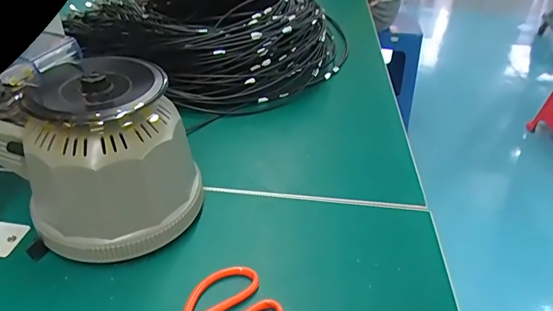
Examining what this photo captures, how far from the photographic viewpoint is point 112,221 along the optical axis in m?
0.36

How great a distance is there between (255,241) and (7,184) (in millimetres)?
280

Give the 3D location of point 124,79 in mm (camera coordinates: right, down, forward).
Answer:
(-138, -69, 374)

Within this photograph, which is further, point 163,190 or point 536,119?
point 536,119

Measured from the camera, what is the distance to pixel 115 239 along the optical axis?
0.36 meters

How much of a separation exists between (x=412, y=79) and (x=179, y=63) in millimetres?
1739

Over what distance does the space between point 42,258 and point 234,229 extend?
17.8cm

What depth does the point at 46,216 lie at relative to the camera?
1.211 ft

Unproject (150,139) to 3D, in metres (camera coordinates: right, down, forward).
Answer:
(-0.107, -0.013, 0.351)

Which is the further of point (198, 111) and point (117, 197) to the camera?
point (198, 111)

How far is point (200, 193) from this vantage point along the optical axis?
0.45 metres

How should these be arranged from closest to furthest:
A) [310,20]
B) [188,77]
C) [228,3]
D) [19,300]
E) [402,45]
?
[19,300], [188,77], [310,20], [228,3], [402,45]

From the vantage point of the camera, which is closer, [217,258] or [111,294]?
[111,294]

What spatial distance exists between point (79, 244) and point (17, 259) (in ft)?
0.22

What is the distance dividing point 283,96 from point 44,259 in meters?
0.41

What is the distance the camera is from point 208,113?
0.59 meters

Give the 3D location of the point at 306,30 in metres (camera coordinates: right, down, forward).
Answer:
(0.049, -0.206, 0.680)

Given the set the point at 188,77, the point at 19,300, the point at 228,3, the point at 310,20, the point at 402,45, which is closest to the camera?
the point at 19,300

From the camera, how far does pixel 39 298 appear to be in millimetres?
351

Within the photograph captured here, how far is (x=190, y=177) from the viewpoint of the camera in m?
0.41

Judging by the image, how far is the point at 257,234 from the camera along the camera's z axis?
1.358 ft

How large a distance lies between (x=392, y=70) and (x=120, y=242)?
1973 mm

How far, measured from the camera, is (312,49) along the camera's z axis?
704mm
